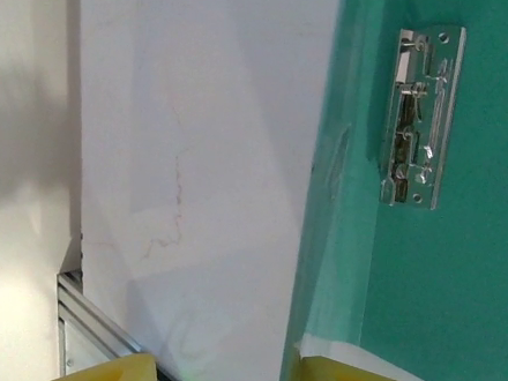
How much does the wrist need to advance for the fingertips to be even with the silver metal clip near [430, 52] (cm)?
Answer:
19.9 centimeters forward.
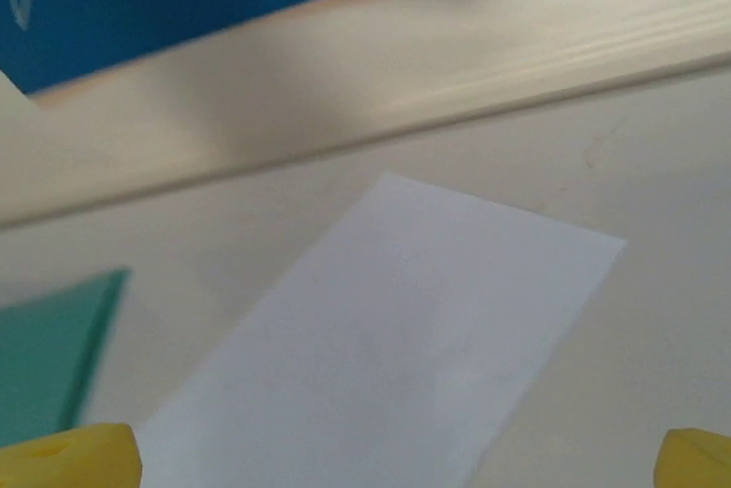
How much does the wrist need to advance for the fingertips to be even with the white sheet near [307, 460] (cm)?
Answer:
14.4 centimeters forward.
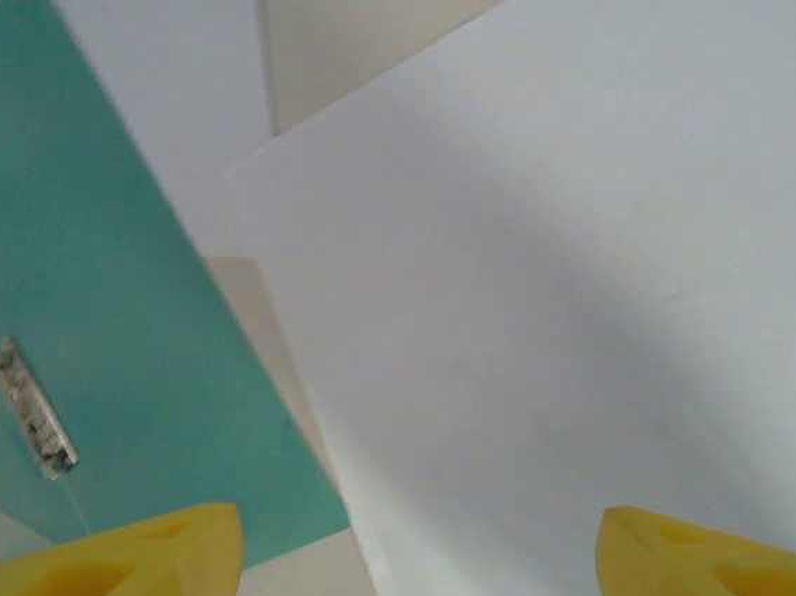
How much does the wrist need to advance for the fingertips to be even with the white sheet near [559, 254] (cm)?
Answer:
8.5 centimeters forward.
